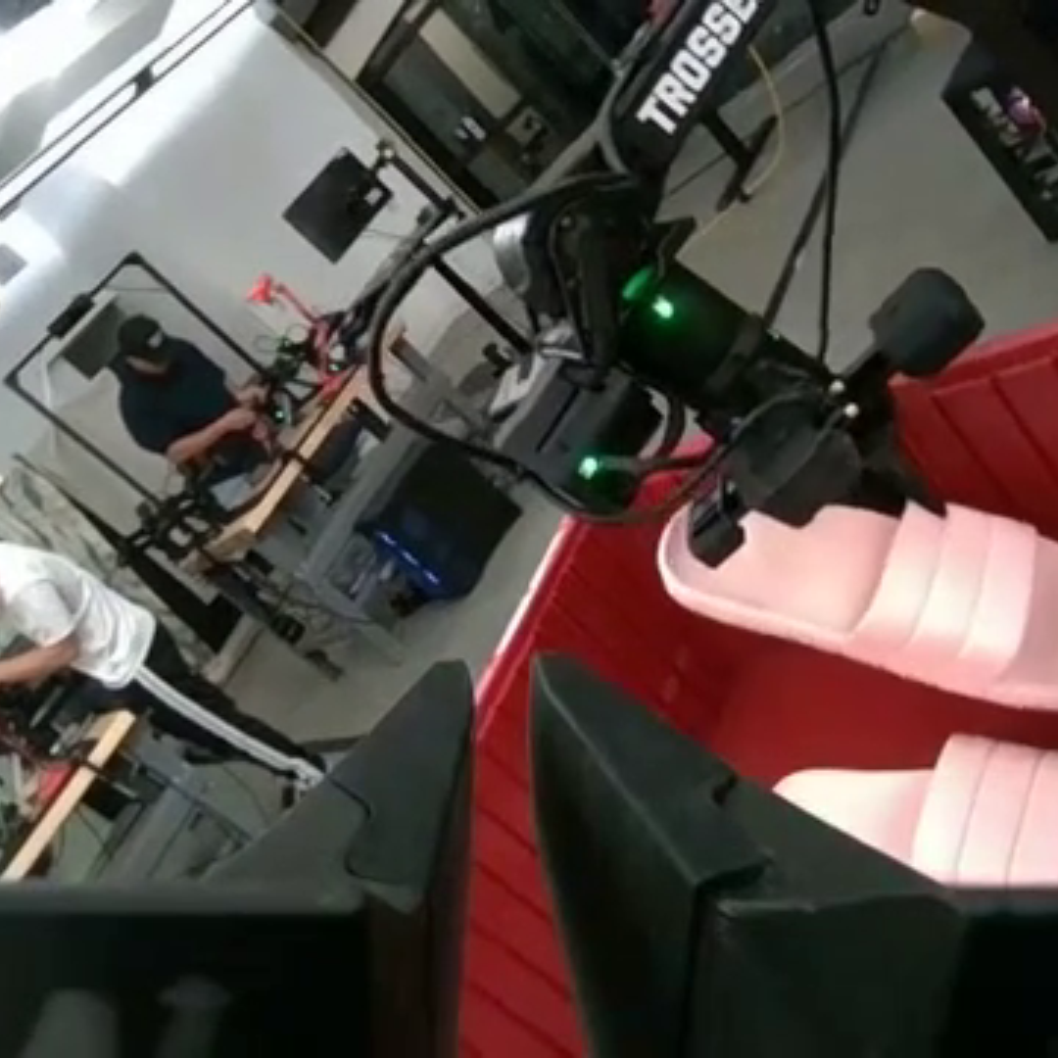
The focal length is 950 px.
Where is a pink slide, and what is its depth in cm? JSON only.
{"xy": [950, 601], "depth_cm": 48.0}
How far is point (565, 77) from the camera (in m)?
5.146
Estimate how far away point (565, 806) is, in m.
0.086
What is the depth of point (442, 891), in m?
0.065
